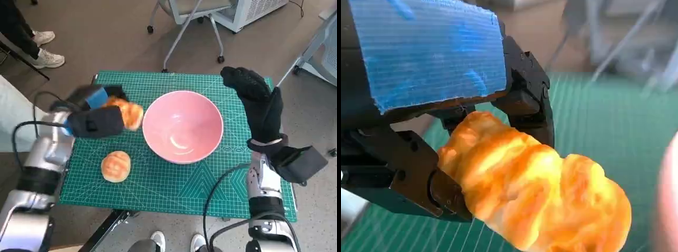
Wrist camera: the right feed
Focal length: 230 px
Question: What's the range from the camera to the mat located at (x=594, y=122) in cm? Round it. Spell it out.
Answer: twenty-seven centimetres

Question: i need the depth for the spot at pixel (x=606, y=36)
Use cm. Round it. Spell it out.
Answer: ninety-eight centimetres

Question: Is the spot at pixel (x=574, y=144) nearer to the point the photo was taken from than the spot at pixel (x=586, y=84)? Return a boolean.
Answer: true

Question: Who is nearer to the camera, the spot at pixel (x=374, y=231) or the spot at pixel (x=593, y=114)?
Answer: the spot at pixel (x=374, y=231)

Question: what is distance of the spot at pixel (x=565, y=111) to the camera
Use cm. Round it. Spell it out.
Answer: twenty-nine centimetres

